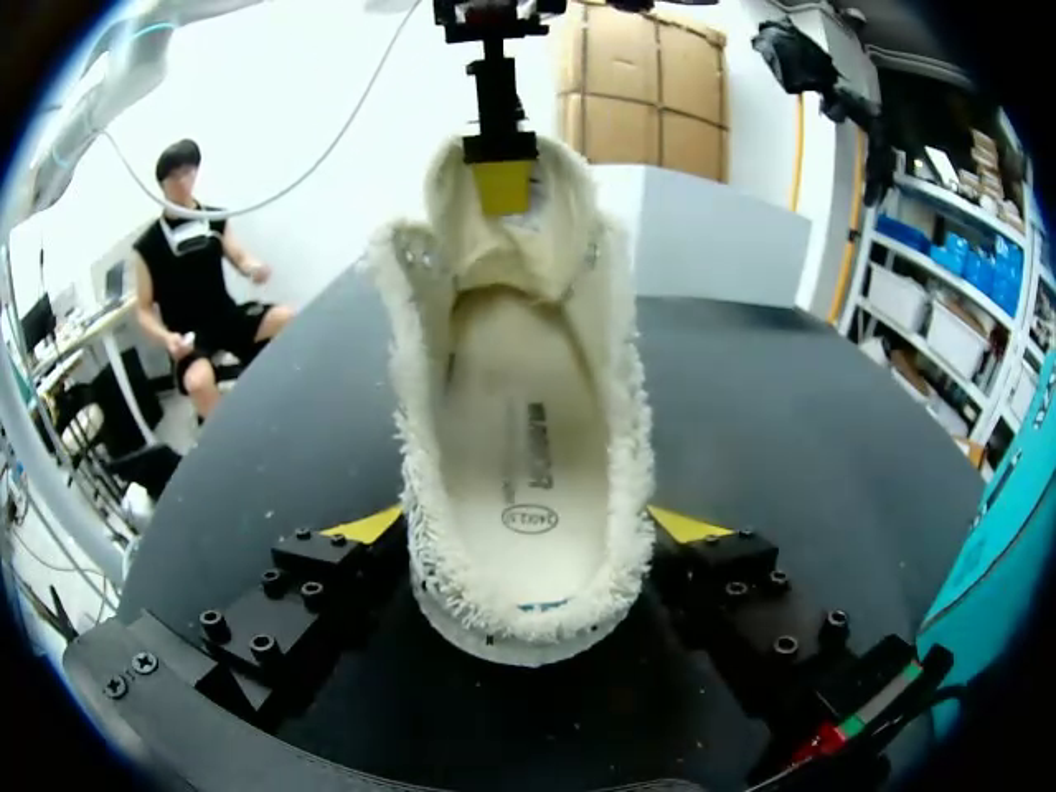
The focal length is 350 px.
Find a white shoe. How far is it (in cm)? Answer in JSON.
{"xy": [522, 416], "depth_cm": 14.3}
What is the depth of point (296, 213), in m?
1.21
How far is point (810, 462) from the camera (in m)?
0.15
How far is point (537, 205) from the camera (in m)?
0.15
